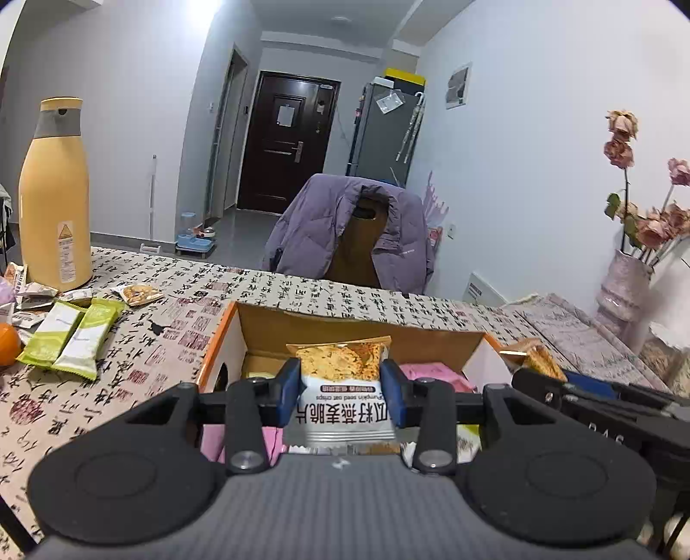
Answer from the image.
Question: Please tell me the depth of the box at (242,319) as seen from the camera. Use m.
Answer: 0.36

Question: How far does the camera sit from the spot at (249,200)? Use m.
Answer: 4.55

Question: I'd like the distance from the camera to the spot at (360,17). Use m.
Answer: 2.71

